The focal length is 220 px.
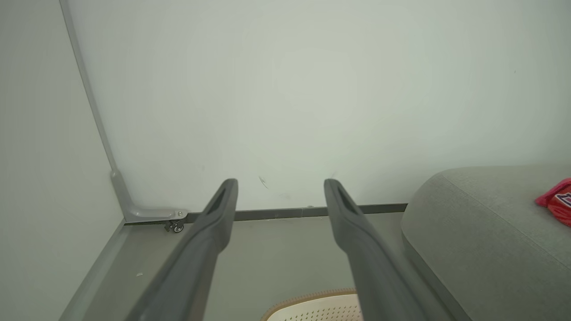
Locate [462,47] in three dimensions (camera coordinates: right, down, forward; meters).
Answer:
(0.563, -0.399, 0.651)

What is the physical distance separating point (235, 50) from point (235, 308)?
71.7 centimetres

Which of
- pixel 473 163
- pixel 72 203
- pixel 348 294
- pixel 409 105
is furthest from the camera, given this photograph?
pixel 473 163

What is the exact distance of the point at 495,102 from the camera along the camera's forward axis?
0.757m

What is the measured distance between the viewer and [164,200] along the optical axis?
793mm

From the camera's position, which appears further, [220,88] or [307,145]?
[307,145]

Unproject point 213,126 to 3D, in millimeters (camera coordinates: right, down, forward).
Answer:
(-234, -149, 694)

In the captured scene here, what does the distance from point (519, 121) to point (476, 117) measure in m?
0.216

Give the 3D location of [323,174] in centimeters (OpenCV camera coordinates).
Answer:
(14.4, 0.8, 82.5)

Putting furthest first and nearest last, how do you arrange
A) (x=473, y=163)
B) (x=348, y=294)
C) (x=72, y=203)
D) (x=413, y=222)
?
(x=473, y=163), (x=413, y=222), (x=72, y=203), (x=348, y=294)

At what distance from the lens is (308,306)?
1.498 ft

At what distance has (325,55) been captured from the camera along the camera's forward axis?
63.6 centimetres

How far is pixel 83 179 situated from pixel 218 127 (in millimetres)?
398

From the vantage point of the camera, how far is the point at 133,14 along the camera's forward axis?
21.20 inches

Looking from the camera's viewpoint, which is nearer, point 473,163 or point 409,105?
point 409,105

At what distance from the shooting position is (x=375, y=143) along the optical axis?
31.10 inches

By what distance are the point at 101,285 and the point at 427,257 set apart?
3.039 ft

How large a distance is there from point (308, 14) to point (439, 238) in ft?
2.286

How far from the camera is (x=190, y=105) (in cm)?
65.8

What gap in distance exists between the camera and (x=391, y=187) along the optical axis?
898 mm

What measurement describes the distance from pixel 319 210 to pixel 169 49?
76.1 cm

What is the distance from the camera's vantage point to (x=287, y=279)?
655 millimetres

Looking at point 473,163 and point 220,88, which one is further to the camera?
point 473,163
